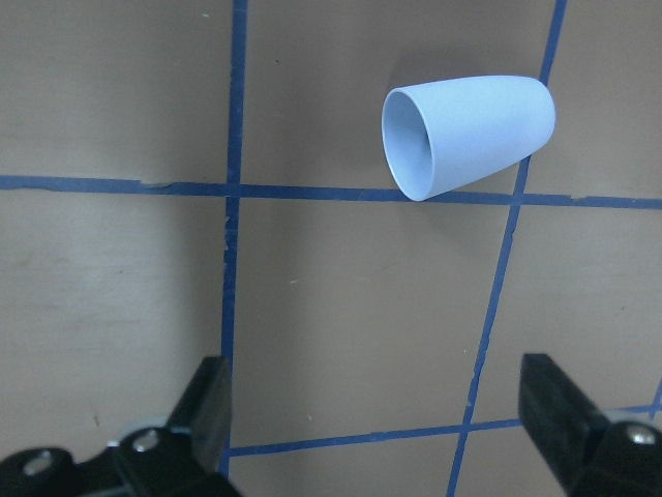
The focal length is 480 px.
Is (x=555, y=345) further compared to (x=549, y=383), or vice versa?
(x=555, y=345)

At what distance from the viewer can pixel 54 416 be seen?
1.236 ft

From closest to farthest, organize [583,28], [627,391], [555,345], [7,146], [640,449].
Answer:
1. [640,449]
2. [7,146]
3. [583,28]
4. [555,345]
5. [627,391]

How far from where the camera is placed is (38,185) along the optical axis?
32.0 cm

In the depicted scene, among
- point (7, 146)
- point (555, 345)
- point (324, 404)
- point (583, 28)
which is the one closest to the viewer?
point (7, 146)

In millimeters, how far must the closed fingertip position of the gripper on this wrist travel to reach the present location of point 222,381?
50

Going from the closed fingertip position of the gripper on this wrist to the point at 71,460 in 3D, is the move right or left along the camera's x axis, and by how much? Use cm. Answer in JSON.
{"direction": "left", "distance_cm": 6.6}

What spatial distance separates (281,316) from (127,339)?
119 millimetres

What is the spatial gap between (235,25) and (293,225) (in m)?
0.143

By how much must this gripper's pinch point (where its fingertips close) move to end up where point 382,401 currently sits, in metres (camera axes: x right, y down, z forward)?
(0.028, 0.105, 0.290)

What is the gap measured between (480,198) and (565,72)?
0.385ft

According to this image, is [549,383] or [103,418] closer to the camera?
[549,383]

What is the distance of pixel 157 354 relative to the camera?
0.380 m

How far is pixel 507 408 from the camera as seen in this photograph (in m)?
0.492

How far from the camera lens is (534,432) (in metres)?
0.134

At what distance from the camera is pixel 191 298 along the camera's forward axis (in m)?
0.371

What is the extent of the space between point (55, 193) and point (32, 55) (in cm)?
8.6

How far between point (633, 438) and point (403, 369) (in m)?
0.355

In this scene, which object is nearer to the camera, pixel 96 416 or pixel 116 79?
pixel 116 79

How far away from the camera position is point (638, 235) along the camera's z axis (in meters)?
0.456

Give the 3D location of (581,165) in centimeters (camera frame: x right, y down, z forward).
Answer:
(20.8, -7.0, 41.5)

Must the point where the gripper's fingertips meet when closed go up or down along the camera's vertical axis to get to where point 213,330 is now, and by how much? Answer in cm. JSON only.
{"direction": "down", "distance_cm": 2.8}

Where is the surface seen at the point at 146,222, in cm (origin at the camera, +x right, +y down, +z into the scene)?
(-13.7, -1.8, 34.4)

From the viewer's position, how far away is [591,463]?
8.2 centimetres

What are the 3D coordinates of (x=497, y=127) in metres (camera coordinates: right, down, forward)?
(0.103, -0.078, 0.317)

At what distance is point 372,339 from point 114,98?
272 millimetres

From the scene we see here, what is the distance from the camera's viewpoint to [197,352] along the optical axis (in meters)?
0.387
